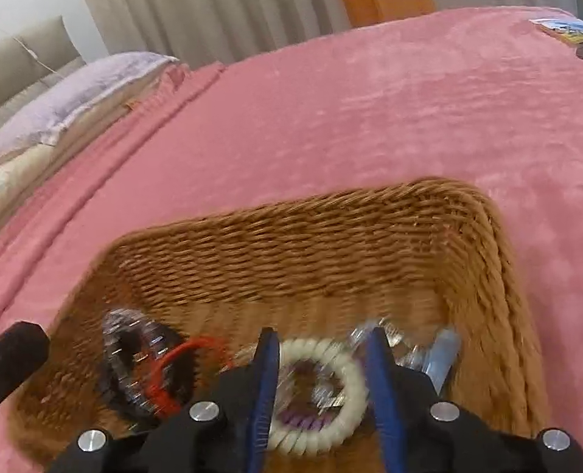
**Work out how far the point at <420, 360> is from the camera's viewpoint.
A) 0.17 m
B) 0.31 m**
A)

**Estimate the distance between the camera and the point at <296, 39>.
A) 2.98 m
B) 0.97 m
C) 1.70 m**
C)

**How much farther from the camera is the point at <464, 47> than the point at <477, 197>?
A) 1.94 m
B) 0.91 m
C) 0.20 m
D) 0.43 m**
D)

